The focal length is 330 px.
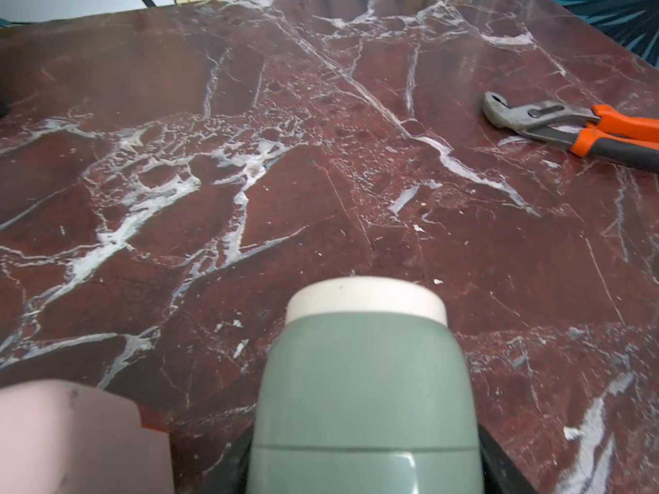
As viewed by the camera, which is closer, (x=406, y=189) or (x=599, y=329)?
(x=599, y=329)

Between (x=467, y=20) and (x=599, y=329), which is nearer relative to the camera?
(x=599, y=329)

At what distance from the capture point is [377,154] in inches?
10.38

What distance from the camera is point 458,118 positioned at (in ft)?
0.943

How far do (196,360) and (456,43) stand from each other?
38.7 centimetres

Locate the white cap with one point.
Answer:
(367, 298)

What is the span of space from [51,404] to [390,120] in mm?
272

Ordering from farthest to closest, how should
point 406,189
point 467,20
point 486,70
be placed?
point 467,20 → point 486,70 → point 406,189

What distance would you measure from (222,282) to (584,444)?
216mm

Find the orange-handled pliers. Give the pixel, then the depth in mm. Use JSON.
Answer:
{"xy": [603, 133], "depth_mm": 248}

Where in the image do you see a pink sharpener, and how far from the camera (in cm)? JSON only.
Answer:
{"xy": [25, 461], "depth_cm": 9.4}

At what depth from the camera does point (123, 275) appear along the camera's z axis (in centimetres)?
21.3

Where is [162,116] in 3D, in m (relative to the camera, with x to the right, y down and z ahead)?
(-0.137, -0.102, 0.291)

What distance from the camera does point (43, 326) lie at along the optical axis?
0.197m

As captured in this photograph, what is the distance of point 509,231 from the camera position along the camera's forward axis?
221 millimetres

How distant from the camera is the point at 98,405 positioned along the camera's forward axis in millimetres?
116

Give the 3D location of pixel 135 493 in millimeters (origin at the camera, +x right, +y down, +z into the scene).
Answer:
(-66, 79, 118)

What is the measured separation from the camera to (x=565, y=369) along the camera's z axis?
171 millimetres

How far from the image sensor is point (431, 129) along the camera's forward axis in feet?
0.916

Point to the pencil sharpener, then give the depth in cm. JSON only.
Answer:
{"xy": [362, 381], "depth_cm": 6.8}

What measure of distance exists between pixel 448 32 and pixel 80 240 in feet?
1.313
